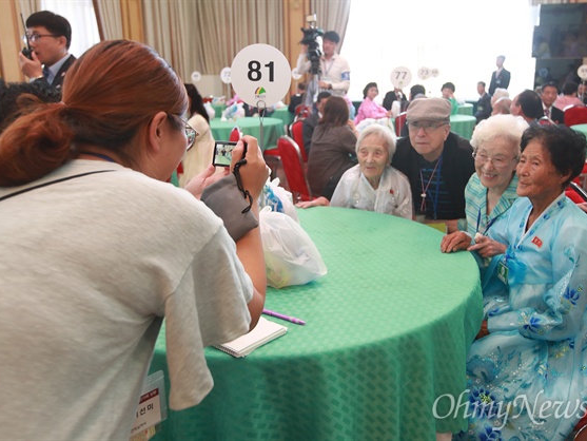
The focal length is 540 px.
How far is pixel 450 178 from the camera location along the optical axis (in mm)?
2625

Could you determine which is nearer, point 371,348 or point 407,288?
point 371,348

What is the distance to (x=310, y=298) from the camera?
4.97ft

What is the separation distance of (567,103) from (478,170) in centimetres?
599

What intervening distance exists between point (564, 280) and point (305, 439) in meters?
0.89

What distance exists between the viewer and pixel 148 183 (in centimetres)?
76

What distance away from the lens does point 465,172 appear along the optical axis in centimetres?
262

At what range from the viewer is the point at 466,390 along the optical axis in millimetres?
1572

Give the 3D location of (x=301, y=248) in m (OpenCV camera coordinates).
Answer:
(0.02, 0.08, 1.59)

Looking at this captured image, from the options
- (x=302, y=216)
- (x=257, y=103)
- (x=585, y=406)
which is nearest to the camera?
(x=585, y=406)

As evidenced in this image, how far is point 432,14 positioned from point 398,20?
66cm

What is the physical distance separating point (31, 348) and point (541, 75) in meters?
10.9

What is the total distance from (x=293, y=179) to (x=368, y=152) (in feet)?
3.93

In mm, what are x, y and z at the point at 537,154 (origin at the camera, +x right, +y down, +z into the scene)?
(814, -219, 1790)

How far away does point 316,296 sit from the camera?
1520 mm

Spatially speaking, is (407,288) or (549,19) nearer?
(407,288)

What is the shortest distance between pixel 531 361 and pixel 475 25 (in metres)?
10.1

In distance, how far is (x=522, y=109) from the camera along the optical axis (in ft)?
13.6

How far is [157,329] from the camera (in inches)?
32.7

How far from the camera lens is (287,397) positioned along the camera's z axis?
3.97 ft

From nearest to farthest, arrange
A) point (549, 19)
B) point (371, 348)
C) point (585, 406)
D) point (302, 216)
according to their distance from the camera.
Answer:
point (371, 348) → point (585, 406) → point (302, 216) → point (549, 19)

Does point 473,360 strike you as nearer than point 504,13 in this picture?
Yes

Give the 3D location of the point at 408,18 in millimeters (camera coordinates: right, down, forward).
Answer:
(2292, -4026, 10728)
